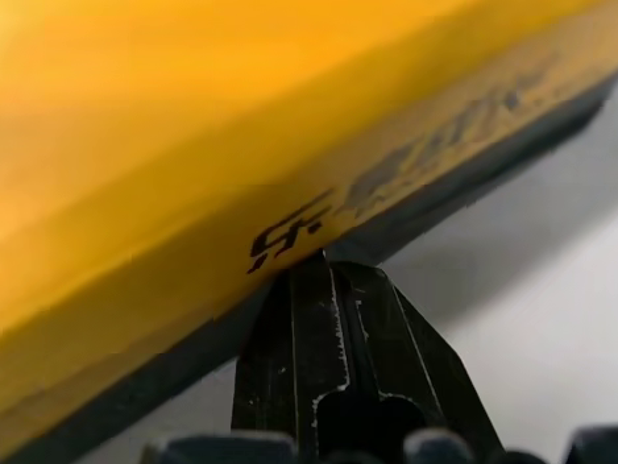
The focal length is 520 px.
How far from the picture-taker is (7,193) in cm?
7.4

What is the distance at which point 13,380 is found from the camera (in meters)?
0.077

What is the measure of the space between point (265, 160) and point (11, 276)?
3.8cm

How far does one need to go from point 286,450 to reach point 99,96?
6.0cm

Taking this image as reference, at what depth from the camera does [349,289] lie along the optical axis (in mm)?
80

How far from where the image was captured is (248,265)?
78mm

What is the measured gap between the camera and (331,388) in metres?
0.063

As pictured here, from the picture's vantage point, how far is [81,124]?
80 millimetres

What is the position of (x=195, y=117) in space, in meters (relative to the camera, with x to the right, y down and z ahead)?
(-0.017, -0.017, 0.078)

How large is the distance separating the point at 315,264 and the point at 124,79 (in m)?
0.043

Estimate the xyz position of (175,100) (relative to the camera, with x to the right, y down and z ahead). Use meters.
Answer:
(-0.021, -0.020, 0.080)

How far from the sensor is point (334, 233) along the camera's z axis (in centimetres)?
8.8

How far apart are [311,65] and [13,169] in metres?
0.047

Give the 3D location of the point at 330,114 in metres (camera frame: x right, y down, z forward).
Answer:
(0.003, -0.017, 0.078)

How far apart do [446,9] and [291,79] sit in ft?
0.089

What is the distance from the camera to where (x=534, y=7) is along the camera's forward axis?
8.7cm

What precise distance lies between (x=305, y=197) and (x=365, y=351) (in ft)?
0.086

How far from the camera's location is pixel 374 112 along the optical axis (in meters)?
0.080
